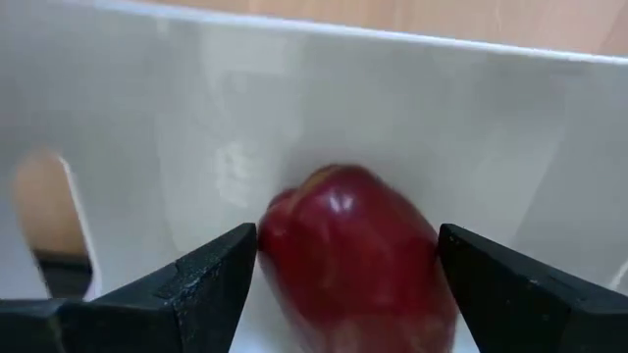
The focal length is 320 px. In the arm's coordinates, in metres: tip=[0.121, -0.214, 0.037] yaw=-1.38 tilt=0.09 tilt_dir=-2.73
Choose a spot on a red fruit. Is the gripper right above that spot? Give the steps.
Red fruit: pixel (351, 265)
Where the gripper would land: (346, 235)
Error right in the image: about 0.000 m
Error up in the image: about -0.003 m
Image right, in the arm's axes = (cos(yaw), sin(yaw)) = (cos(-1.38), sin(-1.38)) = (0.190, -0.982)
Image up, in the arm's axes = (-sin(yaw), cos(yaw)) = (0.982, 0.190)
Move = error right * image right + error up * image up = 0.000 * (0.190, -0.982) + (-0.003) * (0.982, 0.190) = (-0.003, -0.001) m
Target = tip + move = (0.121, -0.214) + (-0.003, -0.001) = (0.118, -0.215) m
Distance to move = sqrt((-0.003)^2 + (-0.001)^2) = 0.003 m
Lined up (within 0.02 m)? 0.003 < 0.02, so yes
